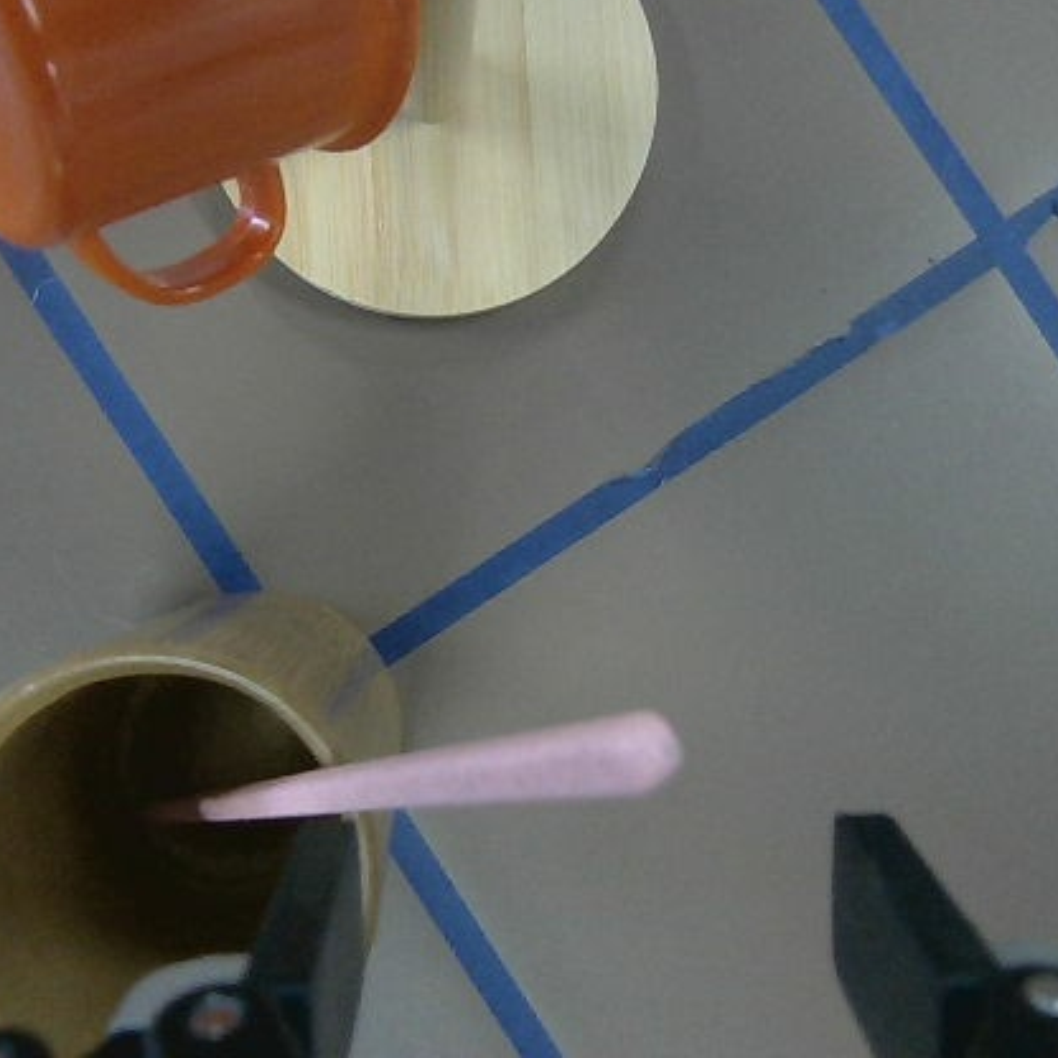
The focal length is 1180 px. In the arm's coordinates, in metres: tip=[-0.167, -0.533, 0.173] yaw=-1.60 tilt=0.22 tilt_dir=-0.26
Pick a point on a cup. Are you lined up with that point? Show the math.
Cup: at (108, 26)
Spot straight below the gripper: (521, 713)
Gap right in the picture ~ -0.067 m
Gap up in the picture ~ 0.119 m
Picture right, in the arm's axes = (cos(yaw), sin(yaw)) = (cos(-1.60), sin(-1.60)) = (-0.029, -1.000)
Picture up, in the arm's axes = (-sin(yaw), cos(yaw)) = (1.000, -0.029)
Move = gap right * picture right + gap up * picture up = -0.067 * (-0.029, -1.000) + 0.119 * (1.000, -0.029) = (0.121, 0.064) m
New position = tip + move = (-0.167, -0.533) + (0.121, 0.064) = (-0.046, -0.469) m
Length of the move = sqrt(0.121**2 + 0.064**2) = 0.137 m
Lined up (within 0.02 m)? 0.137 >= 0.02, so no
